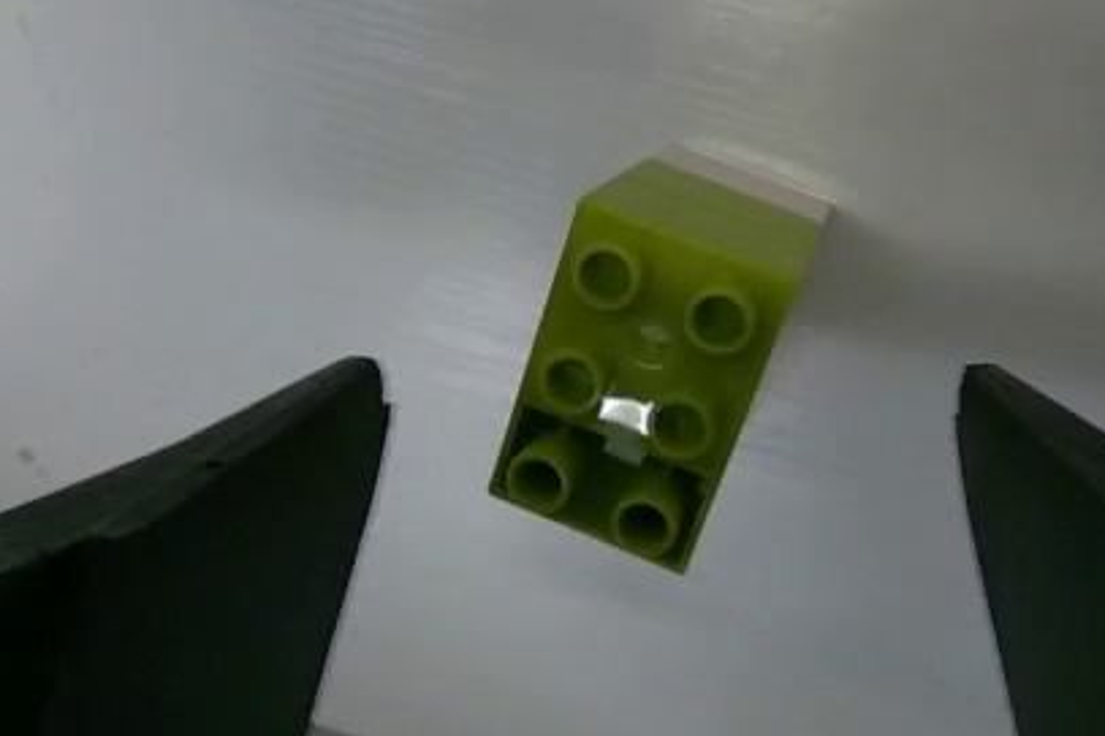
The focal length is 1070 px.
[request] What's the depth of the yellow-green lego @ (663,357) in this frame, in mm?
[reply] roughly 145 mm
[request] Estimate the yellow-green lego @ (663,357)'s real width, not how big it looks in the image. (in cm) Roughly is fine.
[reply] roughly 3 cm
